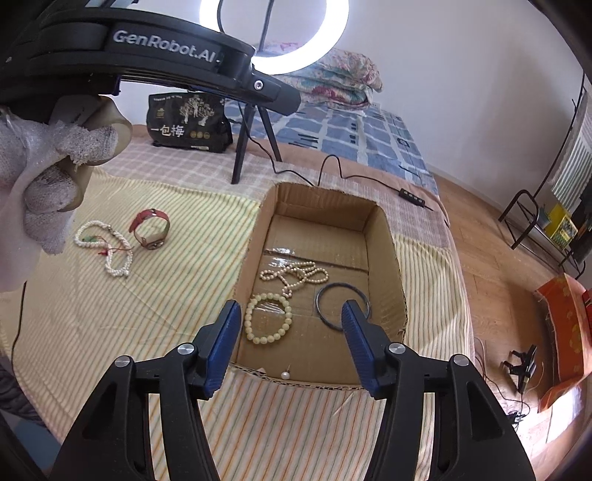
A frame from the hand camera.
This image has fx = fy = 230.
[request] Where in the image do you see the small pearl stud, and how far from the camera (in centimetres)?
[reply] 285,374, 21 centimetres
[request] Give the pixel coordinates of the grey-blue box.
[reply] Not visible.
[request] Find the red-strapped watch and give the pixel.
[reply] 150,229
[request] Give a pixel on the open cardboard box, and its distance along the optical axis in centimetres.
[reply] 385,237, 29 centimetres
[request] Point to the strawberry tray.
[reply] Not in the image.
